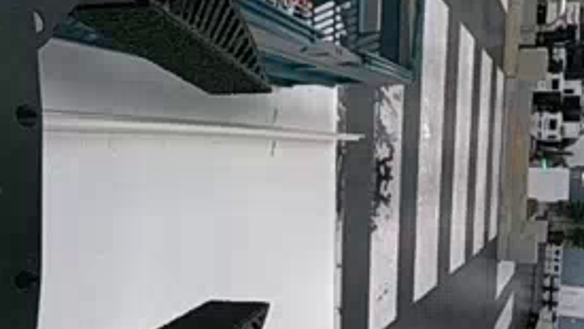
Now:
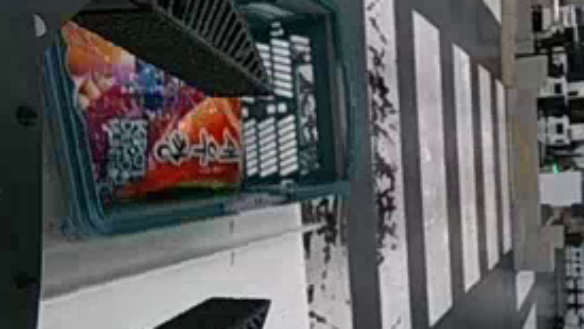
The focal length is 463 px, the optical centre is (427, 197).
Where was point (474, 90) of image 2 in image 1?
[476, 74]
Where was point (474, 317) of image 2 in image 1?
[456, 299]
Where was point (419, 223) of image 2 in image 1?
[412, 199]
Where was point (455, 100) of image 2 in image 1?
[457, 80]
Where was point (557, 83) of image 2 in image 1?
[555, 79]
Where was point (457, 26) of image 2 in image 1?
[467, 7]
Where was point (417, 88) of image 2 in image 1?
[423, 60]
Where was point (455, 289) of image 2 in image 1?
[440, 269]
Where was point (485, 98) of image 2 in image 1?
[485, 84]
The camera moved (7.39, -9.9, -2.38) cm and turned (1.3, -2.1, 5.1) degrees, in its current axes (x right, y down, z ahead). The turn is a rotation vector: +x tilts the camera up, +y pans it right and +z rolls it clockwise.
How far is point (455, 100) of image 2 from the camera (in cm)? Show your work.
Match in image 1: (457, 80)
Lens distortion: small
Corrected for the turn = (457, 80) rotated by (-1.3, 2.1, -5.1) degrees = (464, 88)
Shift in y = 88 - 100 = -12 px
Pixels from centre = 88 - 197 = -109 px
Depth = (focal length * move down - pixels from centre * move ahead) / shift = (463 * (-9.9) - (-109) * (-2.38)) / (-12) = (-4583.7 - 259.42) / (-12) = -4843.12 / (-12) = 403.6 cm
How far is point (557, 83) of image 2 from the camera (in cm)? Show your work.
Match in image 1: (555, 79)
Lens distortion: small
Corrected for the turn = (555, 79) rotated by (-1.3, 2.1, -5.1) degrees = (562, 77)
Shift in y = 77 - 83 = -6 px, too small to triangulate
Depth: about 880.0 cm
